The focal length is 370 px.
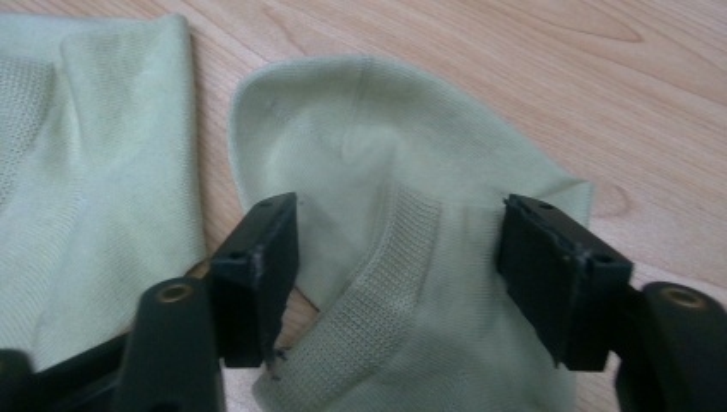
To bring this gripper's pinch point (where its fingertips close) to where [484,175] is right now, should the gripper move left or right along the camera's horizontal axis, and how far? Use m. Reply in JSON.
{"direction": "right", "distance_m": 0.023}

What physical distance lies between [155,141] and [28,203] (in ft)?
0.12

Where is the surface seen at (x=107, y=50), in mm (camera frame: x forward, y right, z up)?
(119, -82, 50)

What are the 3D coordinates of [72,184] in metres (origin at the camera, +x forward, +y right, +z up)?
(0.104, -0.082, 0.006)

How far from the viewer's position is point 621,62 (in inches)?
5.20

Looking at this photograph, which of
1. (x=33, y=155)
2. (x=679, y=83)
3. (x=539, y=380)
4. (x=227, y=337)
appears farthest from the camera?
(x=679, y=83)

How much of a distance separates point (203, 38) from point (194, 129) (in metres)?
0.04

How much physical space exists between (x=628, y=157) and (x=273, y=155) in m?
0.11

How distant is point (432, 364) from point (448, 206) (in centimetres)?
3.7

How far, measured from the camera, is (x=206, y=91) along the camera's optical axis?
12.4cm

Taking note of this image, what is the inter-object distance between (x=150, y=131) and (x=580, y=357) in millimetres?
120

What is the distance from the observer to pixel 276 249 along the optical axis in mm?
74

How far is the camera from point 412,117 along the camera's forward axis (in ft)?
0.32

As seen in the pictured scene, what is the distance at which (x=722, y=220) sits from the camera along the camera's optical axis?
116 mm

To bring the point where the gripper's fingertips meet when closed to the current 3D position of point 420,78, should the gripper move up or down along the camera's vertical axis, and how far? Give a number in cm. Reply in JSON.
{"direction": "up", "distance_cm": 3.9}

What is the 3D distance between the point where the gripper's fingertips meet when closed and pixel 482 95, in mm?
56

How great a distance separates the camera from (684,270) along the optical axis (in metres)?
0.11

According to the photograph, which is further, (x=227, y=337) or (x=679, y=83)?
(x=679, y=83)

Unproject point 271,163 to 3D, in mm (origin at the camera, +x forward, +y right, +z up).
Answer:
(98, -24, 11)

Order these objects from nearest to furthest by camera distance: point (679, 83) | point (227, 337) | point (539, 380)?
1. point (227, 337)
2. point (539, 380)
3. point (679, 83)

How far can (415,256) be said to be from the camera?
0.09 metres

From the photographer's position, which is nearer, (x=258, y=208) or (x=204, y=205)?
(x=258, y=208)

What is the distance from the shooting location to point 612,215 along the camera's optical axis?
0.378 feet

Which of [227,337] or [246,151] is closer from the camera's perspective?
[227,337]

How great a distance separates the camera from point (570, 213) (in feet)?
0.32

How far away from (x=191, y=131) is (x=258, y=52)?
39 mm

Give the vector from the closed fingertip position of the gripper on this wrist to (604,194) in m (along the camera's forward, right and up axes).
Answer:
(0.005, 0.067, 0.010)
